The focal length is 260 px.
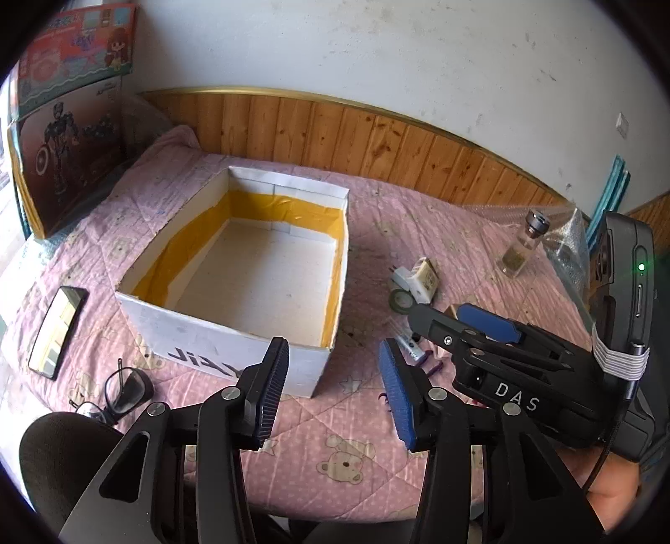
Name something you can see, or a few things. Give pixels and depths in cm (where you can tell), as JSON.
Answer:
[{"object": "phone", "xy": [57, 329]}, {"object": "open white cardboard box", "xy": [201, 334], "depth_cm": 20.5}]

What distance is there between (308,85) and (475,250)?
63.7 cm

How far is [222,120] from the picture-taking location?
2.070 ft

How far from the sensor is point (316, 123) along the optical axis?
64.0 centimetres

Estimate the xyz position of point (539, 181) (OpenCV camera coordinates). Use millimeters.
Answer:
(750, -346, 656)

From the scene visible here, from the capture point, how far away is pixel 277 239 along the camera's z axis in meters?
0.469

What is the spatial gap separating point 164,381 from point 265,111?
0.708 metres

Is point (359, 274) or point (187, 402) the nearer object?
point (187, 402)

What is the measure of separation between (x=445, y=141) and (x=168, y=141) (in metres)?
0.841

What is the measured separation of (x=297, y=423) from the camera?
0.259 m

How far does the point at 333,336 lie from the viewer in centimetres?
21.4

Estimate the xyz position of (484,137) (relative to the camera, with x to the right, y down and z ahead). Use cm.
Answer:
(46.9, -43.1, 60.3)

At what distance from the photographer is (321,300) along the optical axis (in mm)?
393

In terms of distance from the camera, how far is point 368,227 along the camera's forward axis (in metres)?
0.565

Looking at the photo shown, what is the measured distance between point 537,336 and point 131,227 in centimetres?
64.2

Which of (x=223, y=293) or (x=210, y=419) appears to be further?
(x=223, y=293)

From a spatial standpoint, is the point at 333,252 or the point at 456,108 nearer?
the point at 333,252

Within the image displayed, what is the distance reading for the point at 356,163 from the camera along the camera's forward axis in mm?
722
